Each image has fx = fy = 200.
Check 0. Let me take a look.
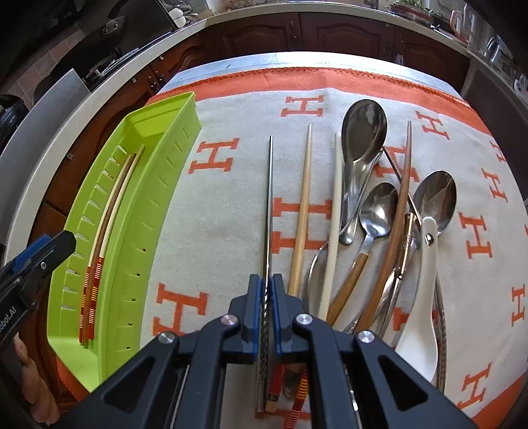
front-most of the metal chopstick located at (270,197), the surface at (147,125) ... The metal chopstick located at (270,197)
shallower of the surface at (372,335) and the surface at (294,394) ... The surface at (372,335)
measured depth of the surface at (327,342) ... 64 mm
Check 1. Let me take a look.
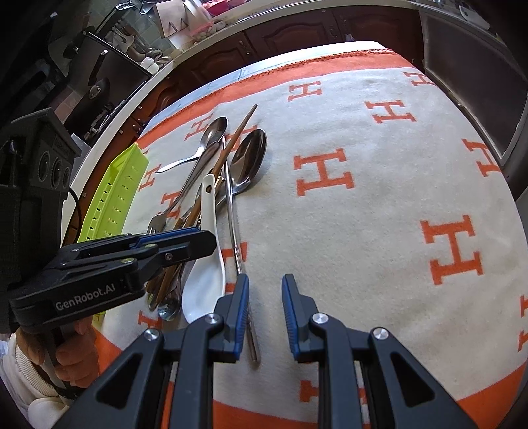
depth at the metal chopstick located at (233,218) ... 170 mm
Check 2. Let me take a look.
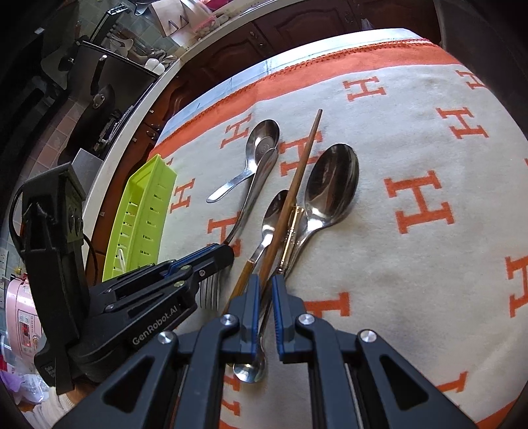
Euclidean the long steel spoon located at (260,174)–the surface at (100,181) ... 439 mm
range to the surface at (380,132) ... 145 mm
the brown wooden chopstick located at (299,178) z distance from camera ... 155 mm
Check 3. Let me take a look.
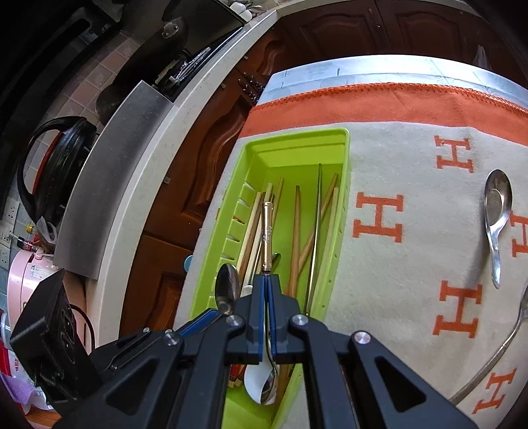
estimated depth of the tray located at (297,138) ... 186 mm
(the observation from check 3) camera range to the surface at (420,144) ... 151 mm
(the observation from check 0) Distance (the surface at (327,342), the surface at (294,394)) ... 72 mm
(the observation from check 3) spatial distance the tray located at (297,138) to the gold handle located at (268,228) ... 106 mm
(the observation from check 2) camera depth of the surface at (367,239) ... 126 mm
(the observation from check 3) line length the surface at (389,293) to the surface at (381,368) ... 102 mm
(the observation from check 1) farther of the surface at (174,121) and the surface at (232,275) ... The surface at (174,121)
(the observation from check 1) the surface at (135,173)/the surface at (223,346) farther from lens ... The surface at (135,173)
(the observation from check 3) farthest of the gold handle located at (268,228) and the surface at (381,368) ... The gold handle located at (268,228)
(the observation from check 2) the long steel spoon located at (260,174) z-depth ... 189 mm
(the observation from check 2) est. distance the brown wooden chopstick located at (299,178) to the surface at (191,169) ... 189 mm
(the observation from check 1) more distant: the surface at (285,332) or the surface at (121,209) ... The surface at (121,209)
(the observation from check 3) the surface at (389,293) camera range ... 135 mm
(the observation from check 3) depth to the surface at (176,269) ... 344 mm
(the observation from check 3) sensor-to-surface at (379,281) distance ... 142 mm
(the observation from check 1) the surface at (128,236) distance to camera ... 144 mm
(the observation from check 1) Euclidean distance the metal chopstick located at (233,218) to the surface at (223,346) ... 116 mm
